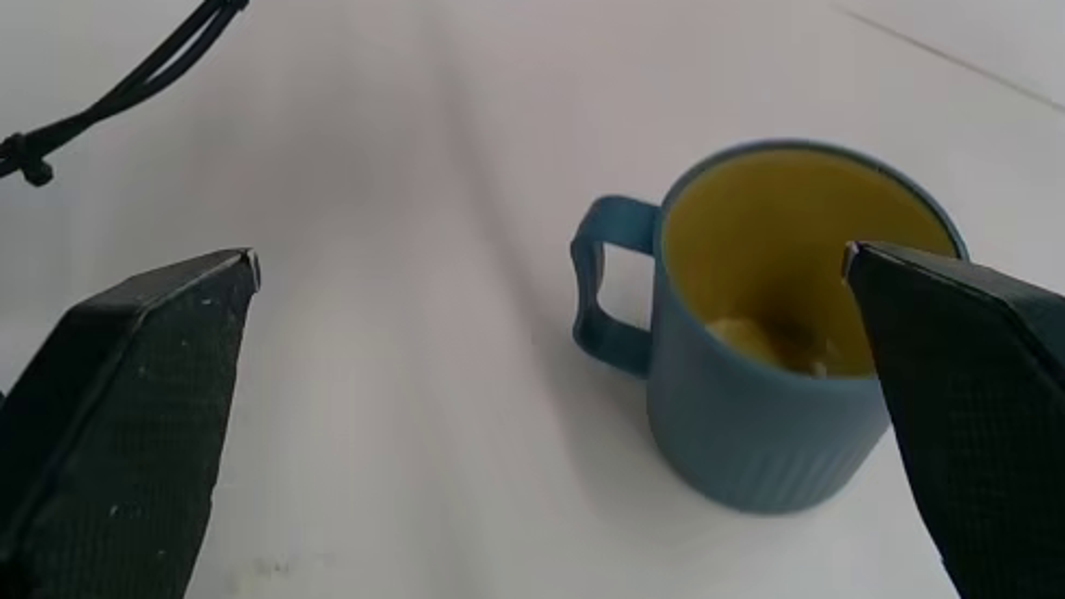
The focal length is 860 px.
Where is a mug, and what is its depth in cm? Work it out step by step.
Pixel: (779, 313)
Edges: (669, 463), (821, 142)
Apparent size = √((821 - 669)² + (463 - 142)²) = 355 px
Real size ≈ 10.5 cm
Depth = focal length · real size / apparent size = 860 · 10.5 / 355 = 25.4 cm
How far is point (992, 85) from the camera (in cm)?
37.8
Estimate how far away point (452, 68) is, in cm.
41.0
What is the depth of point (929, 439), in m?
0.085
